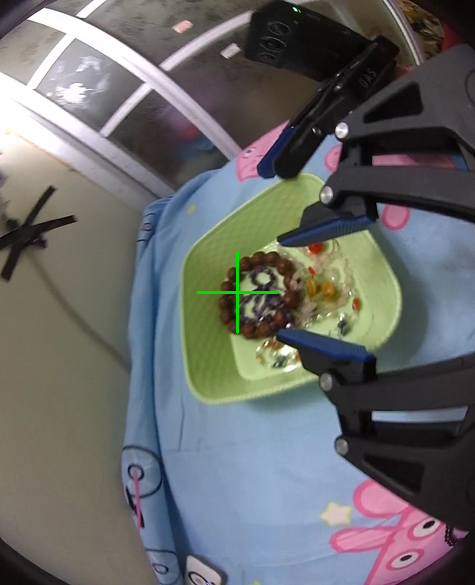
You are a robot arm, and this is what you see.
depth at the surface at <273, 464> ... 148 millimetres
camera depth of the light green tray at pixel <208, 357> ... 201 millimetres
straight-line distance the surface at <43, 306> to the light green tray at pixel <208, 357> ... 233 millimetres
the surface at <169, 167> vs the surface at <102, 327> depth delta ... 217 millimetres
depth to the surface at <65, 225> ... 306 millimetres
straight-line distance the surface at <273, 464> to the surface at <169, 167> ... 623 millimetres
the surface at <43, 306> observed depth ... 221 millimetres
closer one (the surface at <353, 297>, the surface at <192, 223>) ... the surface at <353, 297>
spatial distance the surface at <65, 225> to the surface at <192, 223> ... 238 millimetres
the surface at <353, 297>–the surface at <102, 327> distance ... 320 millimetres
